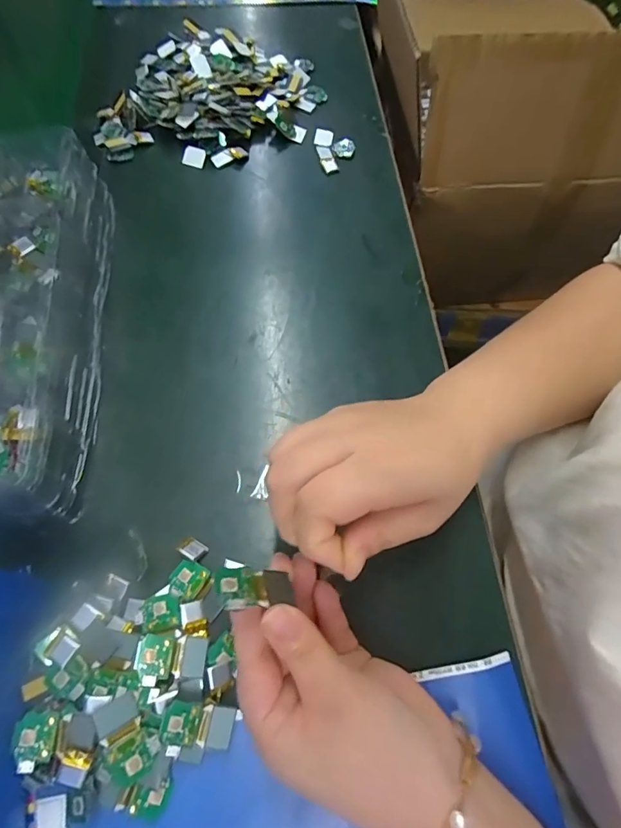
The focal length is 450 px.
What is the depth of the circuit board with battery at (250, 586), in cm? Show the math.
Endpoints: (216, 589), (291, 583)
True size ≈ 3.6 cm
Apparent size = sqrt((291 - 216)^2 + (589 - 583)^2) = 75 px
Distance = focal length * true size / apparent size = 450 * 3.6 / 75 = 21.6 cm
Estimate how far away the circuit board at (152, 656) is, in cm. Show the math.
Endpoints: (159, 634), (148, 687)
True size ≈ 3.1 cm
Apparent size = sqrt((159 - 148)^2 + (687 - 634)^2) = 54 px
Distance = focal length * true size / apparent size = 450 * 3.1 / 54 = 25.8 cm
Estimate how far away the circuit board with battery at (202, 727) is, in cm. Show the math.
Endpoints: (161, 721), (232, 731)
True size ≈ 3.9 cm
Apparent size = sqrt((232 - 161)^2 + (731 - 721)^2) = 72 px
Distance = focal length * true size / apparent size = 450 * 3.9 / 72 = 24.4 cm
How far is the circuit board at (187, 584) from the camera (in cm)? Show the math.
Endpoints: (206, 567), (180, 602)
True size ≈ 2.8 cm
Apparent size = sqrt((206 - 180)^2 + (602 - 567)^2) = 44 px
Distance = focal length * true size / apparent size = 450 * 2.8 / 44 = 28.6 cm
